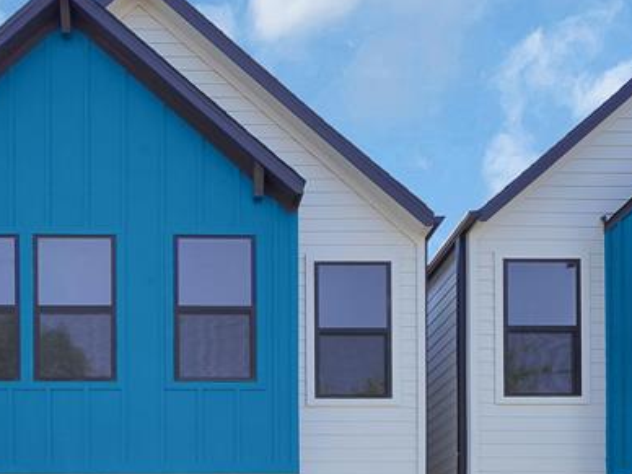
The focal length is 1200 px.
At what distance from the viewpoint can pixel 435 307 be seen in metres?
15.7

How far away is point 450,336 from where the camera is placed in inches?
583

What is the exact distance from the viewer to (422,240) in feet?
45.0

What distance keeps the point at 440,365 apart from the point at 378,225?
247cm

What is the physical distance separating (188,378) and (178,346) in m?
0.36

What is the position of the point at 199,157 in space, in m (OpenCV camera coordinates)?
(-1.26, -0.86, 13.01)

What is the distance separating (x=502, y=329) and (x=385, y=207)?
1.91 metres

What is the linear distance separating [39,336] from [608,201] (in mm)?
6617

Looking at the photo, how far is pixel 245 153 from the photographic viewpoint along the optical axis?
42.2ft

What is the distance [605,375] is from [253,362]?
4.04 meters

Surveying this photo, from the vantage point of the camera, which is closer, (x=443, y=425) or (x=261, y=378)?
(x=261, y=378)

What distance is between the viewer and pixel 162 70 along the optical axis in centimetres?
1274

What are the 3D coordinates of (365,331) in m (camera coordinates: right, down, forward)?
(0.54, 1.05, 13.50)

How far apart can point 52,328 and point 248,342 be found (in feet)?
6.82

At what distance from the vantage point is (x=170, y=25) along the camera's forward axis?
564 inches

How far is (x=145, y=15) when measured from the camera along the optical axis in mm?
14365

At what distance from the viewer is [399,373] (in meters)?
13.4

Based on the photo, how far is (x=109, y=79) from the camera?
13049 millimetres

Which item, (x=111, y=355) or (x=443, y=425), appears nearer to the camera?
(x=111, y=355)

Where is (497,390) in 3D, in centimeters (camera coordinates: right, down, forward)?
(200, 172, 1373)
